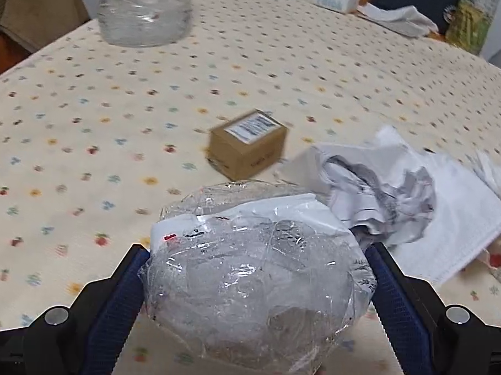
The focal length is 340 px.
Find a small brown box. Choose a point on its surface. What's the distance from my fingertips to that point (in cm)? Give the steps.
Where the fingertips would meet: pixel (254, 248), depth ~ 13.1 cm
Small brown box: pixel (251, 143), depth ~ 21.1 cm
Ahead = object depth - fingertip depth = 21.1 - 13.1 = 8.0 cm
Right of the fingertips ~ -0.2 cm
Down from the fingertips ~ -4.5 cm
Distance = sqrt(ahead**2 + right**2 + down**2) = sqrt(8.0**2 + (-0.2)**2 + (-4.5)**2) = 9.2 cm
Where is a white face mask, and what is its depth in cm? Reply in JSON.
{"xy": [460, 226], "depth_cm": 16.5}
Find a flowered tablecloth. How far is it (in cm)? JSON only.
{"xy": [36, 193], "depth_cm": 18.5}
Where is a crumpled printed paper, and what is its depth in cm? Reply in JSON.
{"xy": [383, 199], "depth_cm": 15.6}
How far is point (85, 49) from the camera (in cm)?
34.2
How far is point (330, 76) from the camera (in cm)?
36.3
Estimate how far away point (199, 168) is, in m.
0.23
